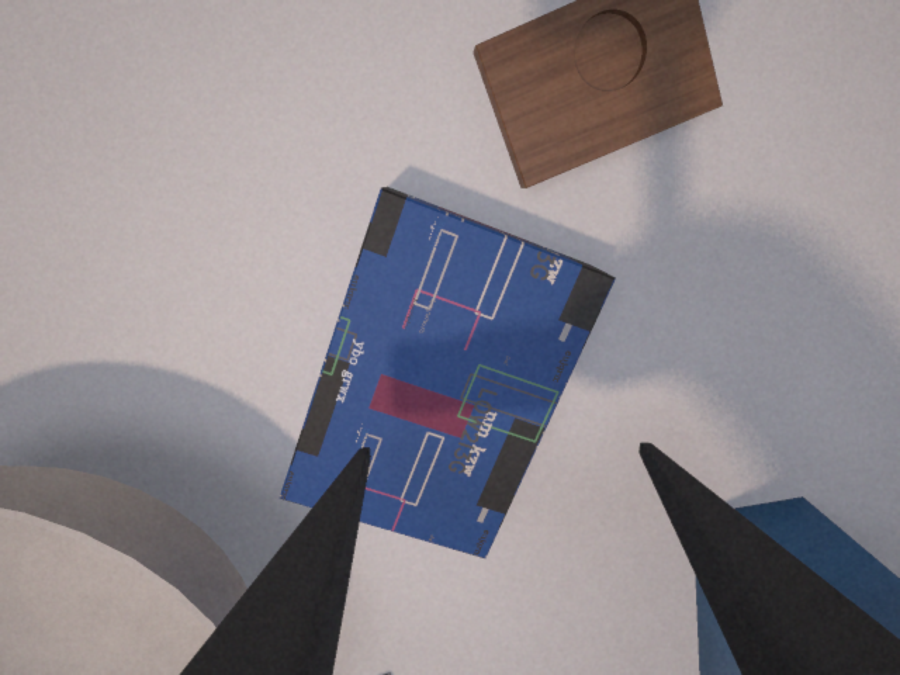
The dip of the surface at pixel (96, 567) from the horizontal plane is 0 degrees.
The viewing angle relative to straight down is 17 degrees.
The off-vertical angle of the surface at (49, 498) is 8 degrees.
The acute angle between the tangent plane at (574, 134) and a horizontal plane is 0 degrees.
